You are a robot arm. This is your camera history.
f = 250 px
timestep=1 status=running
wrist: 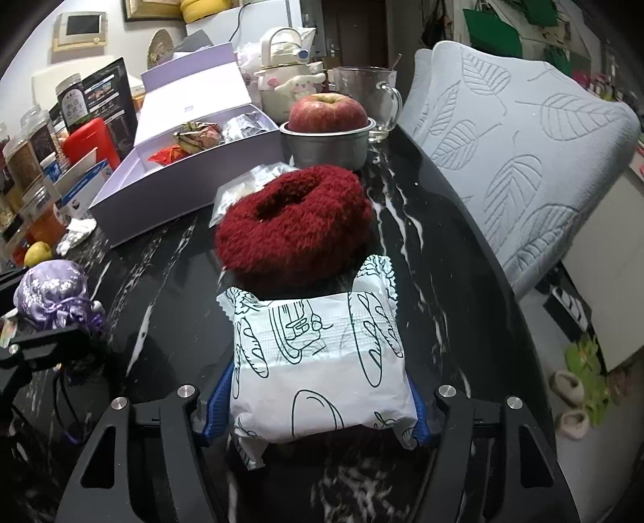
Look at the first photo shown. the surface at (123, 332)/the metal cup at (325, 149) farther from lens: metal cup at (325, 149)
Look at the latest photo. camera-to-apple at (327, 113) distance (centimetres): 18.4
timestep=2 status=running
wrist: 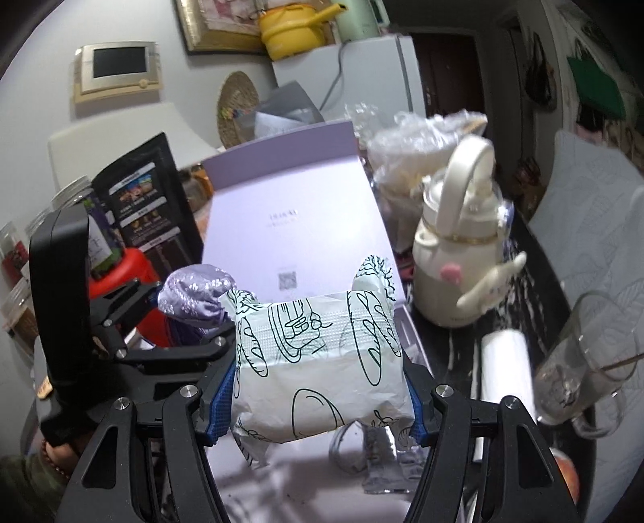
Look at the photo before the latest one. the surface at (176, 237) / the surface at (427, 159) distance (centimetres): 30.6
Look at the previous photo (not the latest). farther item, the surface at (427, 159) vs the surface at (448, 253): surface at (427, 159)
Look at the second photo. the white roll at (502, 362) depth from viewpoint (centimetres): 17.3
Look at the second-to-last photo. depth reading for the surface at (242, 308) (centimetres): 10.1
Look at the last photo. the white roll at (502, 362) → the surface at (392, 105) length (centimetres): 81.8
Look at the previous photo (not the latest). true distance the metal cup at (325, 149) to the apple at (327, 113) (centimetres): 3.4
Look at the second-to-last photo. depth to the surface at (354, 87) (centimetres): 24.4
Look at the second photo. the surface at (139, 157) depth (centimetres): 25.1
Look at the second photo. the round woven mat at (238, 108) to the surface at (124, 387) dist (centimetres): 60.3
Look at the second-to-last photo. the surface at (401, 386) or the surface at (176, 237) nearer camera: surface at (401, 386)
